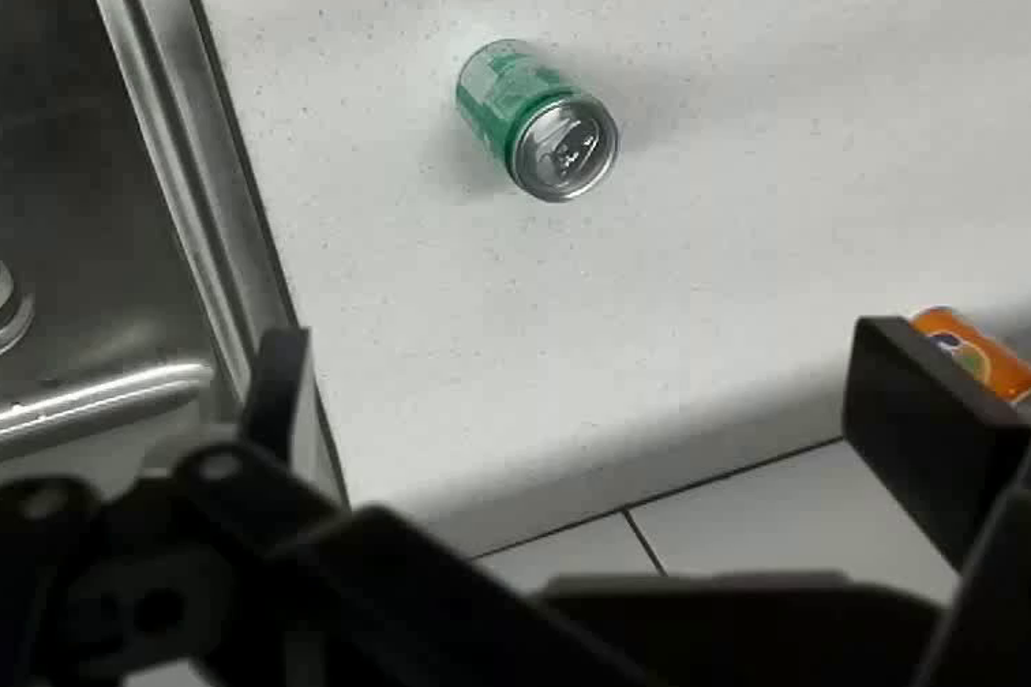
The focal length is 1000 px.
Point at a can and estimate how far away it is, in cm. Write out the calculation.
Pixel: (539, 119)
Endpoints: (495, 158), (572, 81)
Size in pixels = sqrt((572 - 495)^2 + (158 - 81)^2) = 109 px
Actual size: about 5.2 cm
Depth = focal length * actual size / size in pixels = 1000 * 5.2 / 109 = 47.7 cm
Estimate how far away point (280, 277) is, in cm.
59.4
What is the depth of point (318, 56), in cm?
53.8
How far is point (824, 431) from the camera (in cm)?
75.7
